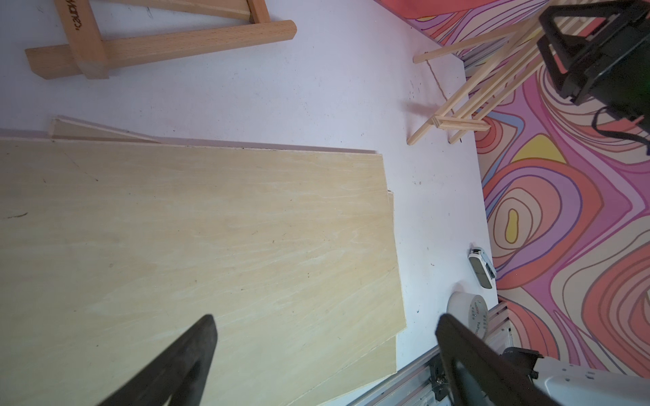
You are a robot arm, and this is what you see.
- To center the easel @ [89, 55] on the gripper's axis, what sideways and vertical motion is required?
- The gripper should go 0.198 m to the left and 0.103 m up.
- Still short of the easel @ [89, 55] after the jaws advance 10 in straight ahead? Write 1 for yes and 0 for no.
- 0
